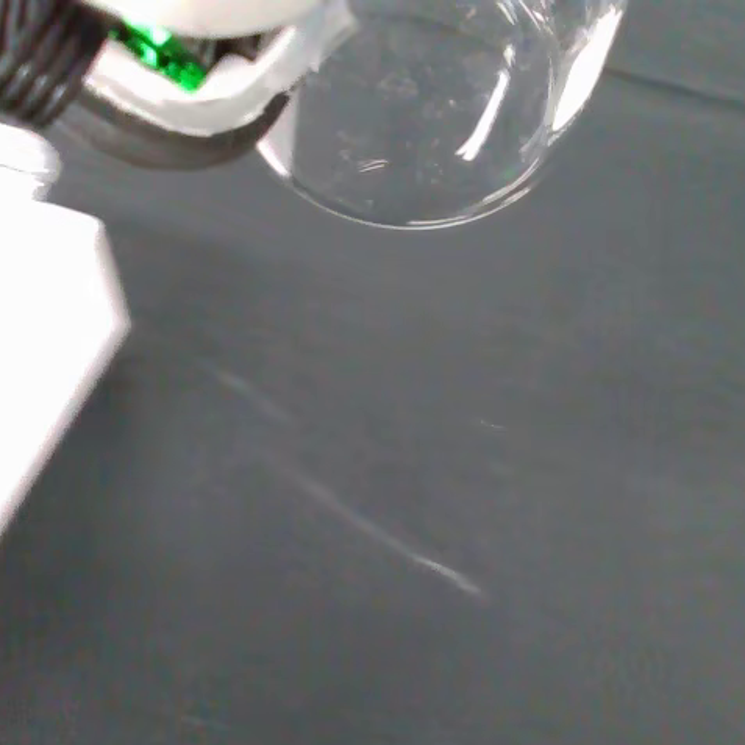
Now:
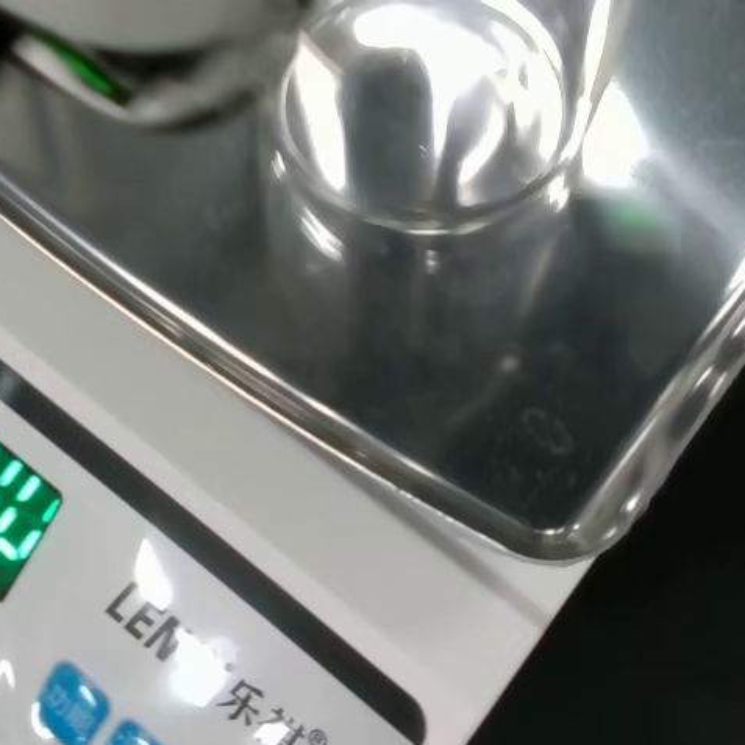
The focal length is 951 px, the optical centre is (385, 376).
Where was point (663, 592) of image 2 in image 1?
out of view
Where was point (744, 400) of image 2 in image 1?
[31, 527]
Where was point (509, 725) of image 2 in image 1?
out of view
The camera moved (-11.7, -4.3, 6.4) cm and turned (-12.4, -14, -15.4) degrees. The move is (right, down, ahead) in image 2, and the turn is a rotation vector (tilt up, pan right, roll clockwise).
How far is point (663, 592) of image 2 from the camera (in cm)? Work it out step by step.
In image 1: out of view, so can't triangulate
Estimated depth ≈ 21.2 cm
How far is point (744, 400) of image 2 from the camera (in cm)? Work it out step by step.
In image 1: (31, 527)
Lens distortion: small
With the camera's turn undone = (31, 527) rotated by (12.4, 14, 15.4) degrees = (278, 255)
Shift in x = 278 - 744 = -466 px
Pixels from centre = 278 - 385 = -107 px
Depth = (focal length * move right - pixels from centre * move ahead) / shift = (951 * (-11.7) - (-107) * 6.4) / (-466) = (-11126.7 - (-684.8)) / (-466) = -10441.9 / (-466) = 22.4 cm
